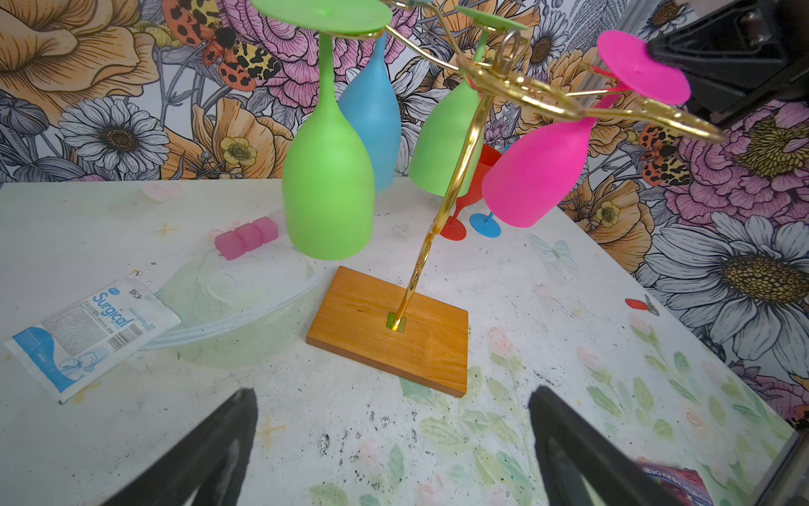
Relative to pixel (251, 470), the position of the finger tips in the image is higher.
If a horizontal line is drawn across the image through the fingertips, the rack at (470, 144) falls above it.
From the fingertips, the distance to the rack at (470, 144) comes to 8 in.
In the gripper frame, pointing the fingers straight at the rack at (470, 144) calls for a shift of 2 in right and 2 in up.
